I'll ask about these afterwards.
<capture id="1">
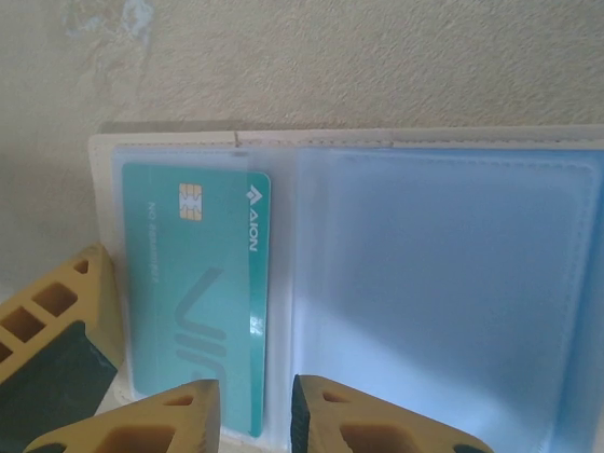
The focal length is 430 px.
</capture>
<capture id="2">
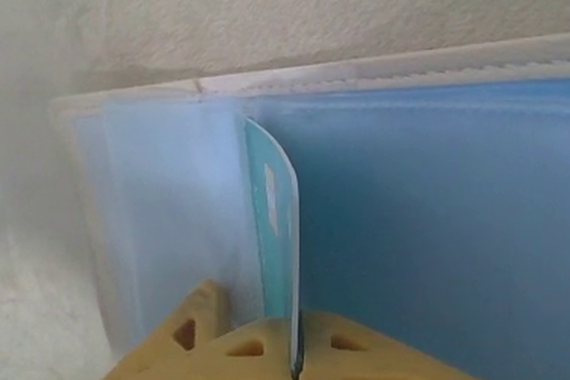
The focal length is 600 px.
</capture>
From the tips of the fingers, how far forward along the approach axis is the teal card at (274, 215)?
29 mm
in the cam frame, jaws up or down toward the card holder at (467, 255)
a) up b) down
a) up
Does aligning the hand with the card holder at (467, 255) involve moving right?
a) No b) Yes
b) Yes
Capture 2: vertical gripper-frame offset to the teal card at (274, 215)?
Up by 4 mm
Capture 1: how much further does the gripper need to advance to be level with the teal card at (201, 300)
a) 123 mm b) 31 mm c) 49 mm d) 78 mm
c) 49 mm
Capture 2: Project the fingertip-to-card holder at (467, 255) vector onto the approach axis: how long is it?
5 mm
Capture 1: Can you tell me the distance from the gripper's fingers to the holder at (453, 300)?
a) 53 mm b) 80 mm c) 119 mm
a) 53 mm
